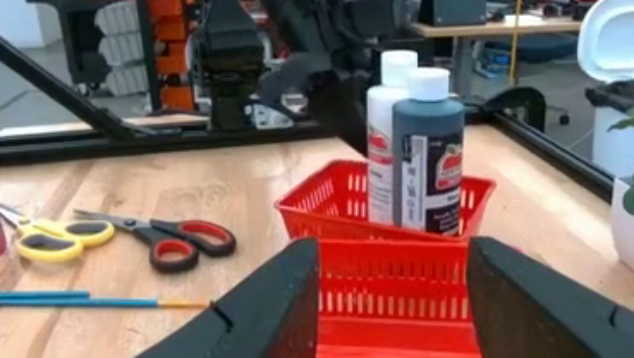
estimated depth of the spot at (559,11) (mm): 2464
the spot at (535,140) depth (from camera) (mm): 671
farther target (the spot at (110,207), the spot at (60,126)): spot at (60,126)
the spot at (0,291) to the spot at (110,207) straight line (mm): 155
the spot at (387,152) camera distance (mm): 378
est. distance the spot at (60,126) to the spot at (380,26) (mm): 546
